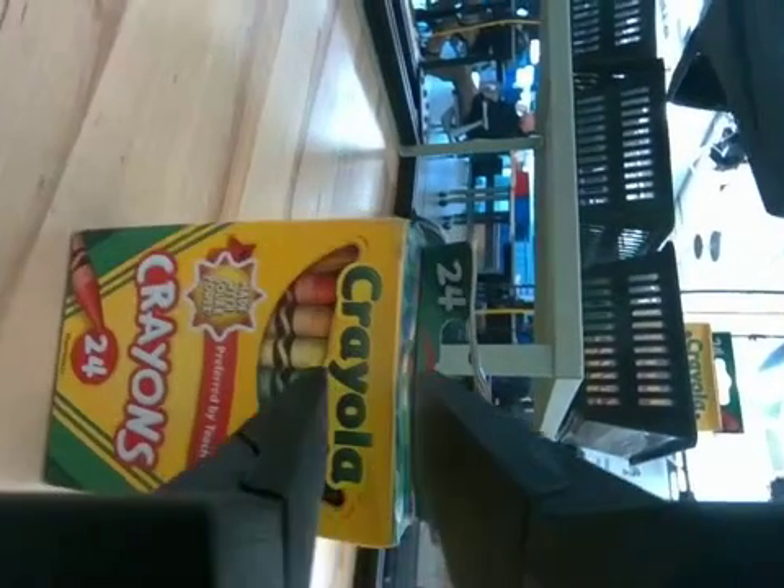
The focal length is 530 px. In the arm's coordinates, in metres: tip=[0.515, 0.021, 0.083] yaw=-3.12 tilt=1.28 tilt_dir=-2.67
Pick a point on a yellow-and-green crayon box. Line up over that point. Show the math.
Yellow-and-green crayon box: at (236, 376)
Where the gripper would land: (34, 375)
Error right in the image: about 0.006 m
Error up in the image: about 0.001 m
Image right, in the arm's axes = (cos(yaw), sin(yaw)) = (cos(-3.12), sin(-3.12)) = (-1.000, -0.022)
Image up, in the arm's axes = (-sin(yaw), cos(yaw)) = (0.022, -1.000)
Move = error right * image right + error up * image up = 0.006 * (-1.000, -0.022) + 0.001 * (0.022, -1.000) = (-0.006, -0.001) m
Target = tip + move = (0.515, 0.021) + (-0.006, -0.001) = (0.509, 0.020) m
Distance to move = sqrt((-0.006)^2 + (-0.001)^2) = 0.006 m
Lined up to begin with (within 0.02 m)? 0.006 < 0.02, so yes
